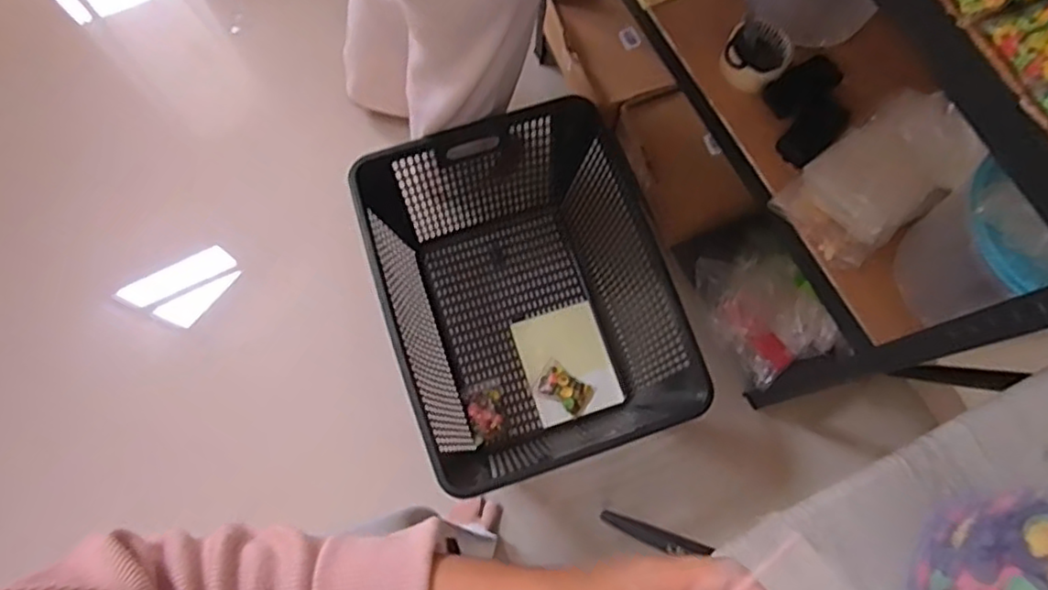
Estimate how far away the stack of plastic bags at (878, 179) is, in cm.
83.3
